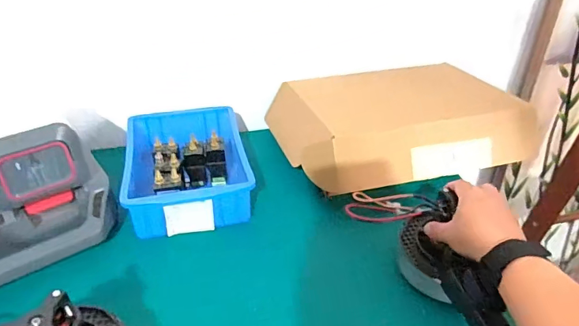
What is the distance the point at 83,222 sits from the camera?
0.56m

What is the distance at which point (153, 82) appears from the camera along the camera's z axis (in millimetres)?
1026

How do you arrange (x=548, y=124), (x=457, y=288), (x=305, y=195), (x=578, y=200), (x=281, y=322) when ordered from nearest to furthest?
(x=457, y=288)
(x=281, y=322)
(x=305, y=195)
(x=548, y=124)
(x=578, y=200)

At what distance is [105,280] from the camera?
21.13 inches

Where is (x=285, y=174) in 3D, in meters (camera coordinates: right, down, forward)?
(-0.007, 0.018, 0.708)

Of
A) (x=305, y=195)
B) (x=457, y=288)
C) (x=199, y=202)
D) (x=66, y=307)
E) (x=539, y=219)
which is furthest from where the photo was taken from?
(x=539, y=219)

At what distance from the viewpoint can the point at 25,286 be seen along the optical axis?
20.22 inches

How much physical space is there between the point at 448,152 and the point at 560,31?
0.49m

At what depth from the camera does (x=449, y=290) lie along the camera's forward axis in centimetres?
43.8

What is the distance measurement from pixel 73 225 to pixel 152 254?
10.6cm

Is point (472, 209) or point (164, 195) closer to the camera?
point (472, 209)

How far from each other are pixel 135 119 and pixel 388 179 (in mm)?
424

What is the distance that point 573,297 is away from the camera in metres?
0.34

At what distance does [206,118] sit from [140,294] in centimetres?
33.4

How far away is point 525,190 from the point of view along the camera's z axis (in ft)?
3.75

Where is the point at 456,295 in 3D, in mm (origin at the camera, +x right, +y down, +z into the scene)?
(165, 131, 428)

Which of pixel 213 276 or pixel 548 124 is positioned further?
pixel 548 124

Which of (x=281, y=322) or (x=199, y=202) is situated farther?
(x=199, y=202)

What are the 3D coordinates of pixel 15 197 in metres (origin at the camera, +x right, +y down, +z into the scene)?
(-0.324, 0.041, 0.511)

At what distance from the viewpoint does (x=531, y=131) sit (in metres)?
0.69

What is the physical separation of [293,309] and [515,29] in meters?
0.77

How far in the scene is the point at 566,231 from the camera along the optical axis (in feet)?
4.22

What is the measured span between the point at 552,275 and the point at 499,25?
71.9cm
